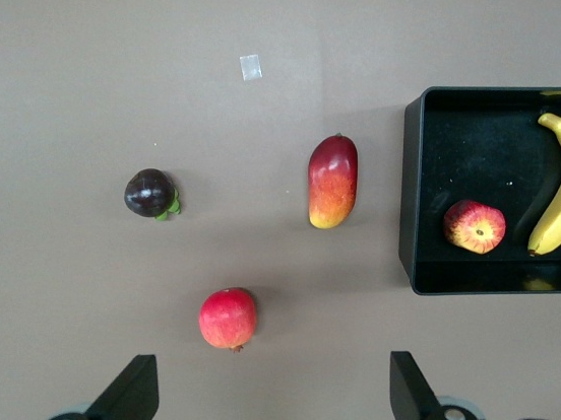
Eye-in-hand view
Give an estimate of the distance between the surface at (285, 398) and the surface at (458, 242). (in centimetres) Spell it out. Thirty-five centimetres
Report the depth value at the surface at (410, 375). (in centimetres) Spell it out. Thirteen centimetres
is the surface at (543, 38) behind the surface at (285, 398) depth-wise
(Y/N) N
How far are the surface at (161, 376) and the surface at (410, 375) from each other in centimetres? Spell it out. Fifty-seven centimetres
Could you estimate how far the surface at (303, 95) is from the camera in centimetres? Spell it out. Fifty-two centimetres
